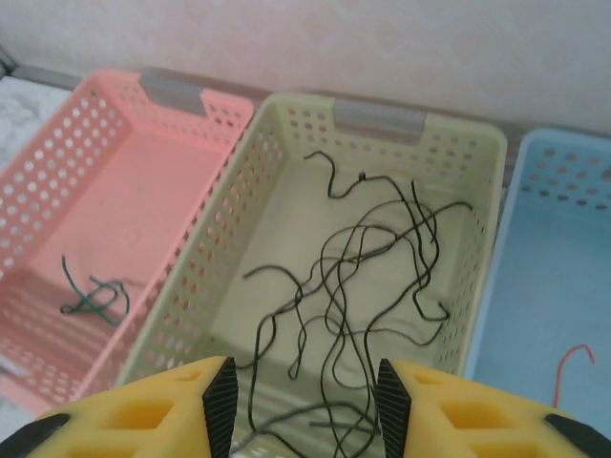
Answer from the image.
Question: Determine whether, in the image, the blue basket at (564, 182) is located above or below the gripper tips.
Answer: Above

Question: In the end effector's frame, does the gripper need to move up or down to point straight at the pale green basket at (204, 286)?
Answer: down

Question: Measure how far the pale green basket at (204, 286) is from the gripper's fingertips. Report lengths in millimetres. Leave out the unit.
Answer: 242

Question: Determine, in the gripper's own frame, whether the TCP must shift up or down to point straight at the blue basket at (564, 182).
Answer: down

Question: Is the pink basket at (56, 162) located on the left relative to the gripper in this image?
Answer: Yes

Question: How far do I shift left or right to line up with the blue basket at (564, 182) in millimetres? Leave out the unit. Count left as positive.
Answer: -207

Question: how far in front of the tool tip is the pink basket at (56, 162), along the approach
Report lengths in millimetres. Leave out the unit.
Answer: 318

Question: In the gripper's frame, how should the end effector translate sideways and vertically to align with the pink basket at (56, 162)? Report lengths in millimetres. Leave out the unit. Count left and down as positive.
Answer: 267, 35

